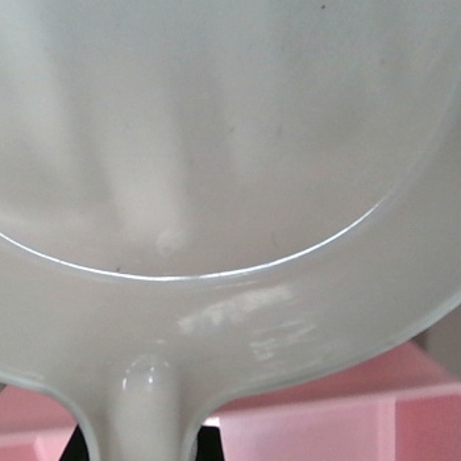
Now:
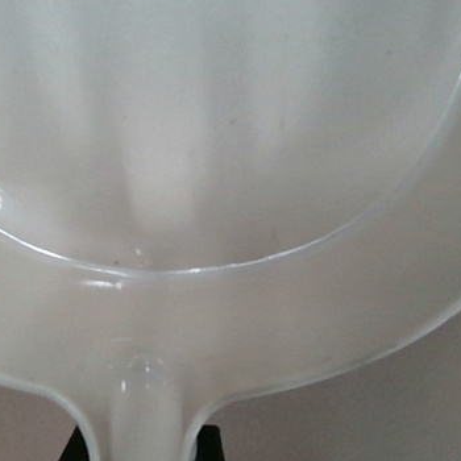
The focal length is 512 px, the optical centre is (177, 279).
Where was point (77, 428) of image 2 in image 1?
on the gripper
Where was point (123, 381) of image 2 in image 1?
moved
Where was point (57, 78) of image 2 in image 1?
out of view
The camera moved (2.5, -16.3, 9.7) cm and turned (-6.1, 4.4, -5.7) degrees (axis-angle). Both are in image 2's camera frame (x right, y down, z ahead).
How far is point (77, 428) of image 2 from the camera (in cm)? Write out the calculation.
Match in image 1: it moves with the camera, so can't triangulate
Depth by eye: about 15.5 cm
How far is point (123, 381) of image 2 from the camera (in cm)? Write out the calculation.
Match in image 1: it moved, so can't triangulate
Depth by eye: about 14.6 cm
